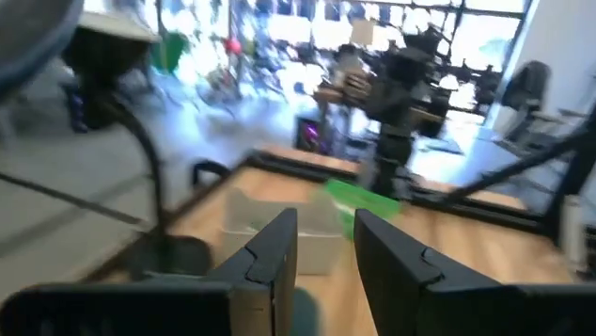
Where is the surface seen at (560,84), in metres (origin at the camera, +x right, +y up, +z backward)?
(2.906, 0.925, -3.318)

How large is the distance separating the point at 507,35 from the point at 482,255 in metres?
3.817

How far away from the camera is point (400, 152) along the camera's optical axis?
0.688 metres

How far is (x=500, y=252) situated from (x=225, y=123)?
369.8 centimetres

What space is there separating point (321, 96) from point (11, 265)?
1960 mm

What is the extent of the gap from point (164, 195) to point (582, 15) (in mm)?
4440

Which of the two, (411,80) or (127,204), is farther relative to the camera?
(127,204)

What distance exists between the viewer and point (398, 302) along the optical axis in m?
0.071

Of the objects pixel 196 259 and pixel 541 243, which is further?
pixel 541 243

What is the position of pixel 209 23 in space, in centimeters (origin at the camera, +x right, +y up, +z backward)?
(-128.2, 208.7, -439.4)

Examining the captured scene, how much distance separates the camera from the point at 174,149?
3.135m

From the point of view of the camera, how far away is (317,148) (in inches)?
93.01

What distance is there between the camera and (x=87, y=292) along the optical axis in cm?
3.5

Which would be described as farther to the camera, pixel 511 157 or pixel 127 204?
pixel 511 157

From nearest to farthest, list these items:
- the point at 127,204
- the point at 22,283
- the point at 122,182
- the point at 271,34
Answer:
the point at 22,283
the point at 127,204
the point at 122,182
the point at 271,34

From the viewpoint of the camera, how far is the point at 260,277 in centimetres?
6.1

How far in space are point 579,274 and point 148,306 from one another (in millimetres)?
780

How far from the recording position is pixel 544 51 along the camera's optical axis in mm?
3310

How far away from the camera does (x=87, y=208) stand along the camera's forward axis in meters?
2.039

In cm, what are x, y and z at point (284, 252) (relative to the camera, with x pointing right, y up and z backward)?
(-0.3, -2.0, -7.2)

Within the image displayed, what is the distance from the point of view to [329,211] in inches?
22.36

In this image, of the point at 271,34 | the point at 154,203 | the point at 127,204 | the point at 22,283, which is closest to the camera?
the point at 154,203

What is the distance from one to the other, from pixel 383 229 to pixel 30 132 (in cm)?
404.2
